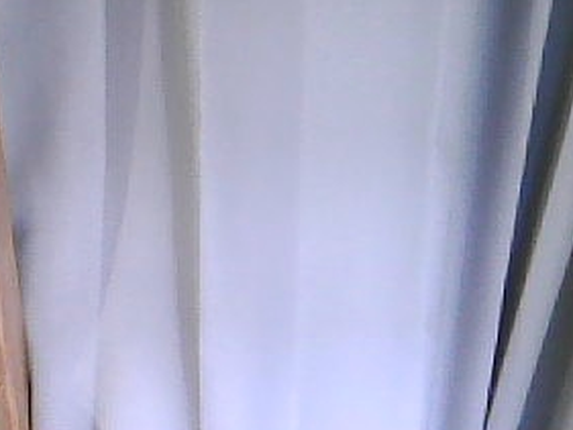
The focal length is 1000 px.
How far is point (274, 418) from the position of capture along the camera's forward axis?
1001 mm

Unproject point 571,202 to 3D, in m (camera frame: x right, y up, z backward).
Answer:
(0.292, 0.012, -1.047)

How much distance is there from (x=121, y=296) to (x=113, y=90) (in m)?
0.20

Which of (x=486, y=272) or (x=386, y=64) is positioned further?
(x=486, y=272)

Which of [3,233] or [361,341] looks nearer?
[3,233]

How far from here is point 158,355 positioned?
0.97 meters

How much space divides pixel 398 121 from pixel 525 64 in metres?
0.15

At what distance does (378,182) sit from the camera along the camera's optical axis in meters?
0.92

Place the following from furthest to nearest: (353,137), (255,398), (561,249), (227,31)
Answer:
(561,249) > (255,398) > (353,137) > (227,31)

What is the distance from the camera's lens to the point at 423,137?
0.90 meters

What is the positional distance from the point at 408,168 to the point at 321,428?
0.956 ft

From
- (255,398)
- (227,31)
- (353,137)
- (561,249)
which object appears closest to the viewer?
(227,31)

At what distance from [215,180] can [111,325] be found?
0.661ft

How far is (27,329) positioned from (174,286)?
150mm

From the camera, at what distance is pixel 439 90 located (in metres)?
0.88

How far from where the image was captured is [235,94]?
851mm

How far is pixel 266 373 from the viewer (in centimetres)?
97.6

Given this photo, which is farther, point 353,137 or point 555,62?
point 555,62

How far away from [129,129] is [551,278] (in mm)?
484

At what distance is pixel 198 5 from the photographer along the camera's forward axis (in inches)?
31.42

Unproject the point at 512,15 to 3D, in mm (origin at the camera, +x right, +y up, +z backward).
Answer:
(208, 183, -954)

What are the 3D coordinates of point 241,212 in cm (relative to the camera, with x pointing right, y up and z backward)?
(-4.0, 0.2, -89.6)

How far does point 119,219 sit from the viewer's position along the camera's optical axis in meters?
0.95
